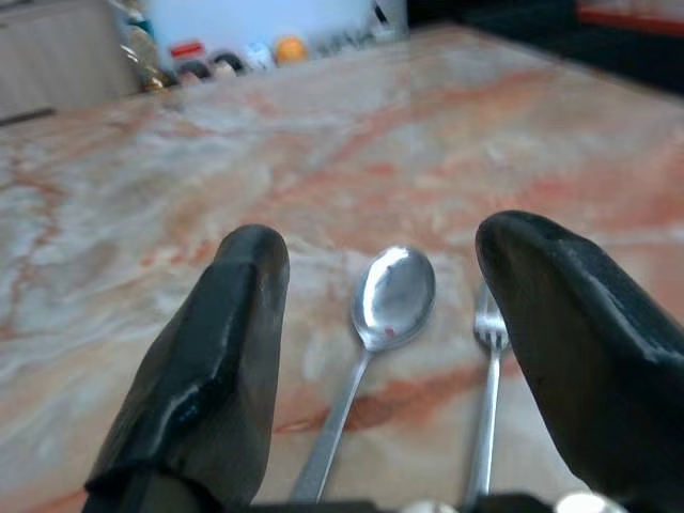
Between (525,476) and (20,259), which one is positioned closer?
(525,476)

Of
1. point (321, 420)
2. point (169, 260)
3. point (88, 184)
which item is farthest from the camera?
point (88, 184)

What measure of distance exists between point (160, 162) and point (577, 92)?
1.472 ft

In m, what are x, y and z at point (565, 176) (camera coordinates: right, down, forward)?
(0.161, -0.054, 0.304)

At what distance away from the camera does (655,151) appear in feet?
1.021

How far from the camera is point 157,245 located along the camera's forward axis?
330 mm

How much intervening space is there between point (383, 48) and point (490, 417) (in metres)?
0.727

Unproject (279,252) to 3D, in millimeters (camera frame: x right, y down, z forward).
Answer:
(-13, 0, 94)

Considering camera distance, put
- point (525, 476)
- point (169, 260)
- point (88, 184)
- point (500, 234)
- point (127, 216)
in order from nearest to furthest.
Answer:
1. point (500, 234)
2. point (525, 476)
3. point (169, 260)
4. point (127, 216)
5. point (88, 184)

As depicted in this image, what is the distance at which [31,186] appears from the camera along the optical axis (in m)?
0.497

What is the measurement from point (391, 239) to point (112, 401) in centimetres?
18.1

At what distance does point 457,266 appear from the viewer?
0.246 meters

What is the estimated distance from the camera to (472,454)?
0.159 metres

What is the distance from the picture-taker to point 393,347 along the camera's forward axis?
0.207 m

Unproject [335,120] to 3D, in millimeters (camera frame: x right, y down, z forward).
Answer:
(-6, -151, 490)

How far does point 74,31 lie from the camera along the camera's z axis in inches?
40.17

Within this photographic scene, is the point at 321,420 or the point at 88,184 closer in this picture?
the point at 321,420

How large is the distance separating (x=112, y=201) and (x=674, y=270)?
0.444 m

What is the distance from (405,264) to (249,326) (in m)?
0.167

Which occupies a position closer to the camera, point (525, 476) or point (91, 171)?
point (525, 476)

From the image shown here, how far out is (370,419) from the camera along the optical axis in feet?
0.586

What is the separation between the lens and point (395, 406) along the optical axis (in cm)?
18.1

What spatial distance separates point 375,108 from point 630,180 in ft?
0.941
